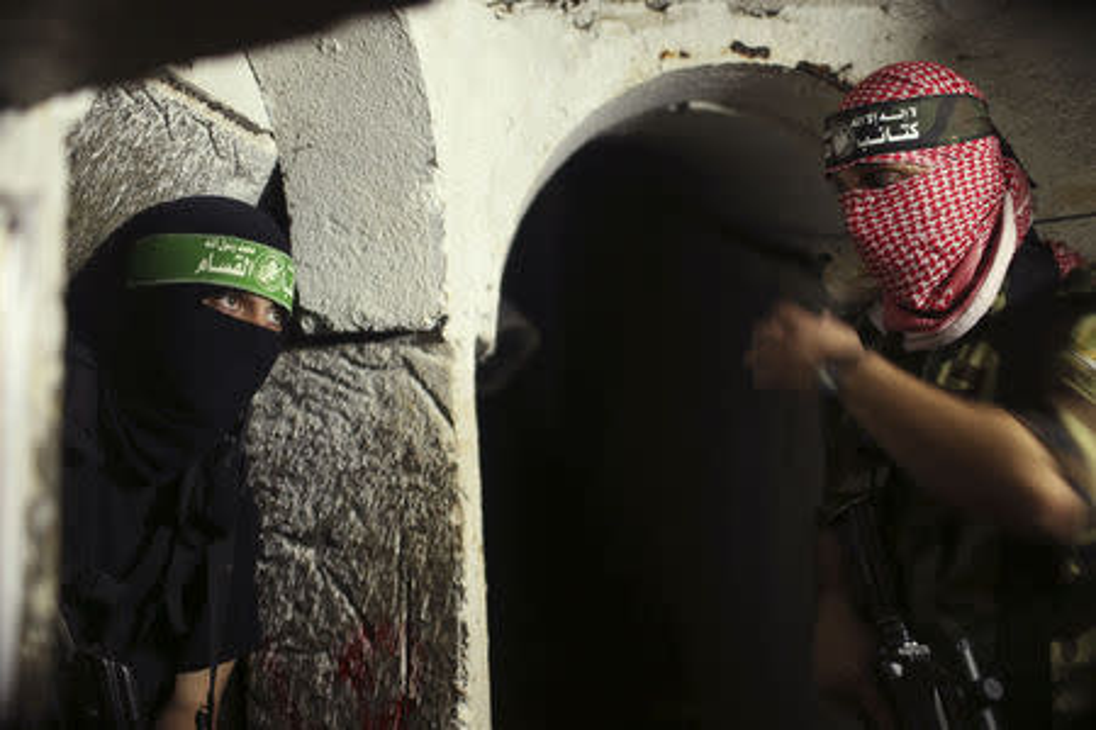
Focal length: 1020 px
Edge to edge, how wide is the green headband at (904,127)?
5.8 cm
